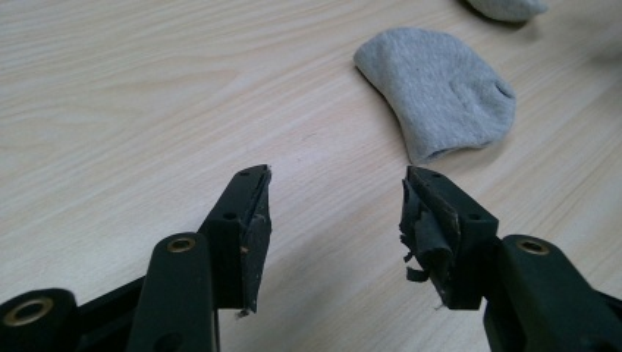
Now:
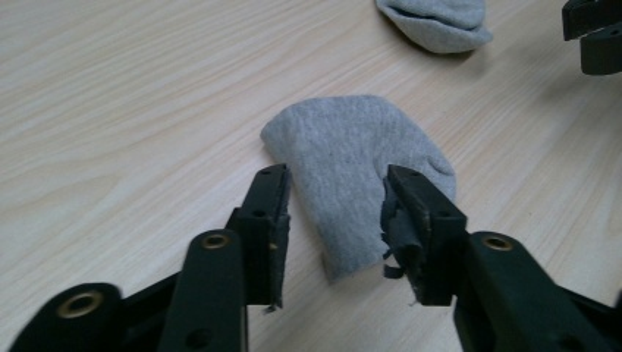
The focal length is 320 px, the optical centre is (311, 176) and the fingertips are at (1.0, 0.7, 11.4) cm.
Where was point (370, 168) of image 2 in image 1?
[447, 85]
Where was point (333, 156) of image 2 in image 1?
[419, 71]
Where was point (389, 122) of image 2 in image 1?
[462, 55]
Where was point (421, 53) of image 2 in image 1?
[480, 19]
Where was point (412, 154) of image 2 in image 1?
[483, 78]
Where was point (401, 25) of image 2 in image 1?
out of view
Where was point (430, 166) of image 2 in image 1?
[496, 88]
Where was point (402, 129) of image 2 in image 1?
[473, 62]
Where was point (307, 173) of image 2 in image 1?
[400, 79]
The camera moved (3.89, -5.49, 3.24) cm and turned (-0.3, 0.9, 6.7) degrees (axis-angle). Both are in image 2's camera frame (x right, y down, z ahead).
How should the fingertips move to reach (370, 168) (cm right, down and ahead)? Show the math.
Same point in image 1: (447, 85)
Lens distortion: small
Corrected for the turn = (447, 85) rotated by (0.3, -0.9, -6.7) degrees = (430, 69)
Parallax in y = 69 - 168 = -99 px
Pixels from centre = 69 - 176 = -107 px
Depth = (focal length * move down - pixels from centre * move ahead) / parallax = (320 * (-5.49) - (-107) * 3.24) / (-99) = (-1756.8 - (-346.68)) / (-99) = -1410.12 / (-99) = 14.2 cm
Right of the camera = (x - centre x) * depth / focal length = (370 - 311) * 14.2 / 320 = 2.6 cm
Down from the camera = (y - centre y) * depth / focal length = (168 - 176) * 14.2 / 320 = -0.4 cm
From the fingertips = (right, down, depth) - fingertips = (2.6, -0.4, 14.2) - (1.0, 0.7, 11.4) = (1.6, -1.1, 2.8) cm
Between the fingers? no
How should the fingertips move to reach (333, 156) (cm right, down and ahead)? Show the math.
Same point in image 1: (419, 71)
Lens distortion: small
Corrected for the turn = (419, 71) rotated by (0.3, -0.9, -6.7) degrees = (401, 58)
Parallax in y = 58 - 156 = -98 px
Pixels from centre = 58 - 176 = -118 px
Depth = (focal length * move down - pixels from centre * move ahead) / parallax = (320 * (-5.49) - (-118) * 3.24) / (-98) = (-1756.8 - (-382.32)) / (-98) = -1374.48 / (-98) = 14.0 cm
Right of the camera = (x - centre x) * depth / focal length = (333 - 311) * 14.0 / 320 = 1.0 cm
Down from the camera = (y - centre y) * depth / focal length = (156 - 176) * 14.0 / 320 = -0.9 cm
From the fingertips = (right, down, depth) - fingertips = (1.0, -0.9, 14.0) - (1.0, 0.7, 11.4) = (0.0, -1.6, 2.6) cm
Between the fingers? no
